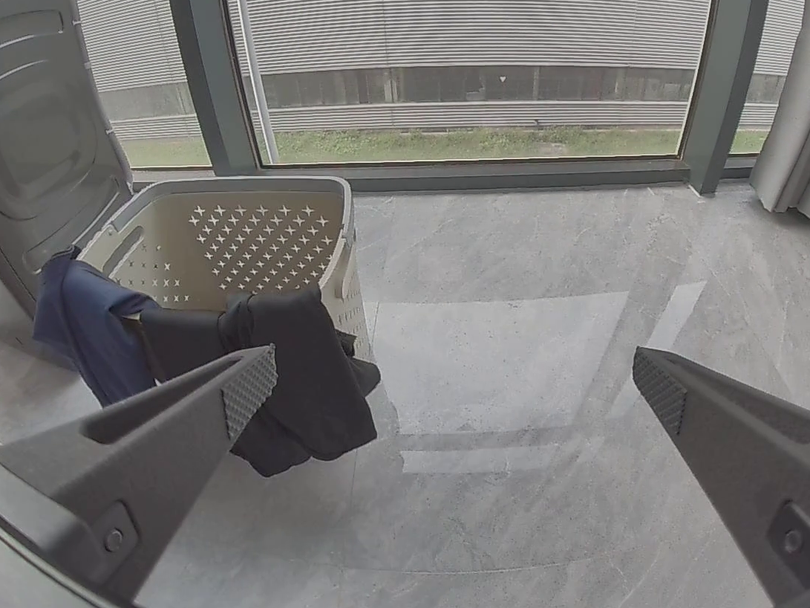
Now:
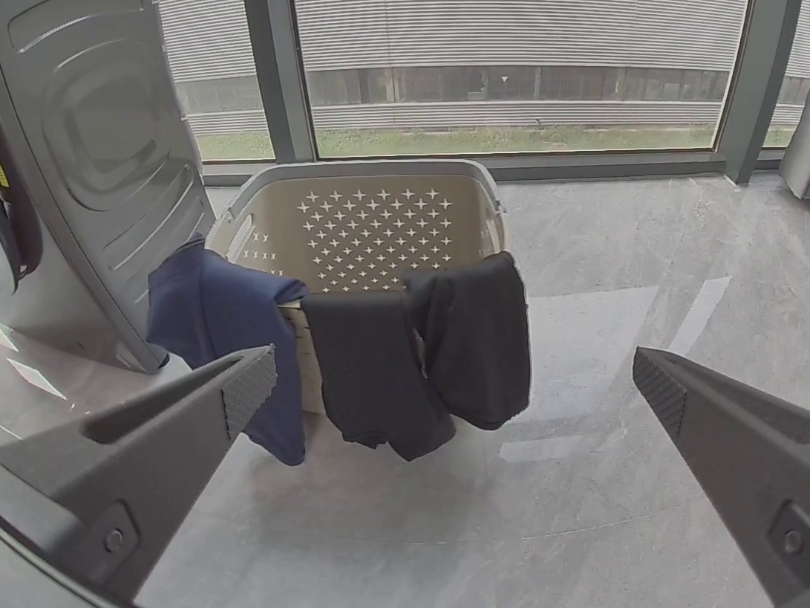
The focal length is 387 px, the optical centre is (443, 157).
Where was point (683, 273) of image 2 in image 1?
[618, 296]
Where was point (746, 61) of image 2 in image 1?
[710, 61]
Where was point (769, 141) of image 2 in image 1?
[738, 147]
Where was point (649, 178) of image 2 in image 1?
[602, 188]
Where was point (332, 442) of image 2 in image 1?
hidden
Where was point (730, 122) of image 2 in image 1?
[694, 127]
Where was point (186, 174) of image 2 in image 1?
[114, 182]
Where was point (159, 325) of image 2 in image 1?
[40, 327]
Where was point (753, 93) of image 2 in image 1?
[718, 96]
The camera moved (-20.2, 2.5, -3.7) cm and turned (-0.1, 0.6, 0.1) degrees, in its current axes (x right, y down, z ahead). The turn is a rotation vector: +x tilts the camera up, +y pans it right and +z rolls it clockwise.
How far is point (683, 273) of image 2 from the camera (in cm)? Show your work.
In image 1: (618, 296)
Lens distortion: too large to triangulate
Estimated depth ≈ 82.2 cm
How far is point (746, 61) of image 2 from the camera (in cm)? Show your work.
In image 1: (710, 61)
Lens distortion: too large to triangulate
Estimated depth ≈ 106.0 cm
